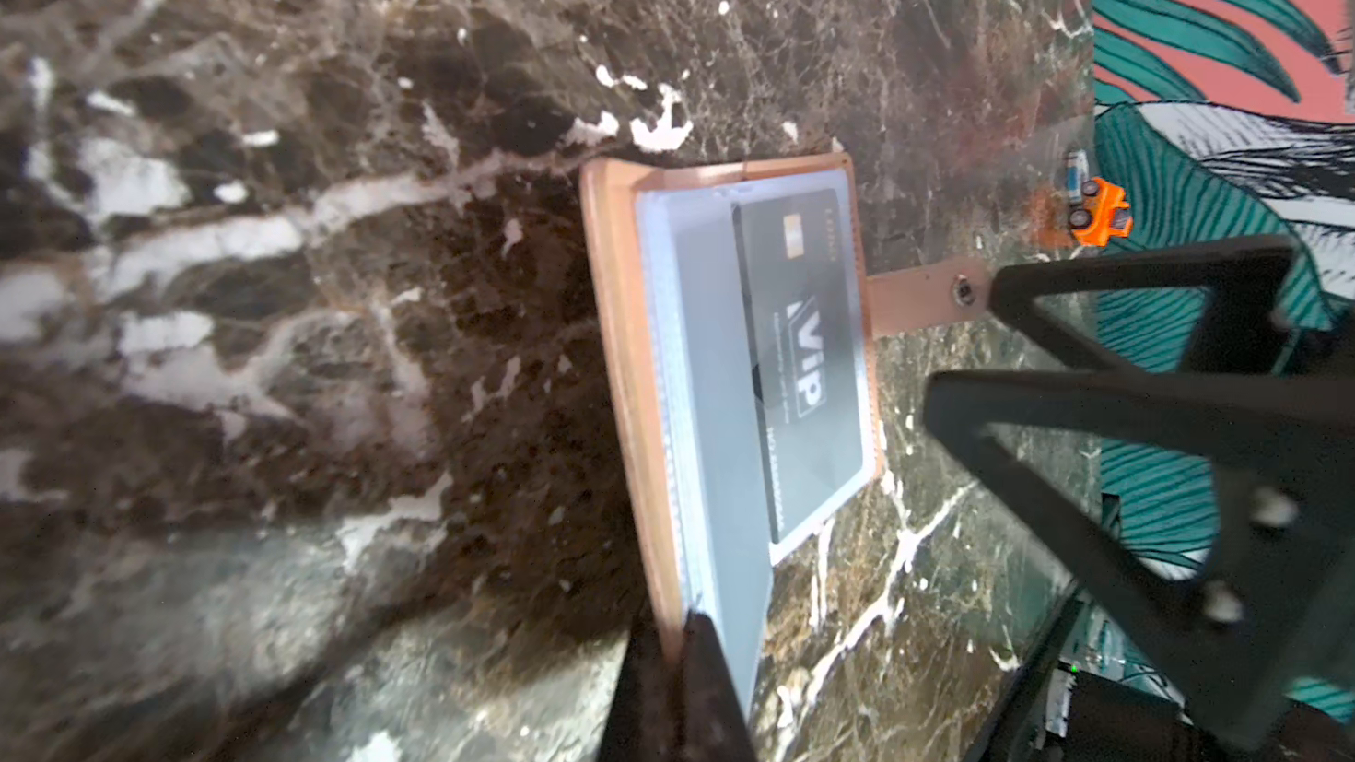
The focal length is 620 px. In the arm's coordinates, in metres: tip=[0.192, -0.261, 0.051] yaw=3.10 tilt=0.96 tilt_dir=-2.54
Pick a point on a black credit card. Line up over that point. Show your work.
Black credit card: pixel (784, 338)
Where the gripper would land: (531, 584)
Offset right in the picture: about 0.065 m
Offset up in the picture: about 0.044 m
Picture right, in the arm's axes = (cos(yaw), sin(yaw)) = (cos(3.10), sin(3.10)) = (-0.999, 0.042)
Picture up, in the arm's axes = (-sin(yaw), cos(yaw)) = (-0.042, -0.999)
Move = offset right * picture right + offset up * picture up = 0.065 * (-0.999, 0.042) + 0.044 * (-0.042, -0.999) = (-0.067, -0.041) m
New position = tip + move = (0.192, -0.261) + (-0.067, -0.041) = (0.125, -0.302) m
Distance to move = sqrt((-0.067)^2 + (-0.041)^2) = 0.079 m
Lined up before moving (within 0.02 m)? 0.079 >= 0.02, so no
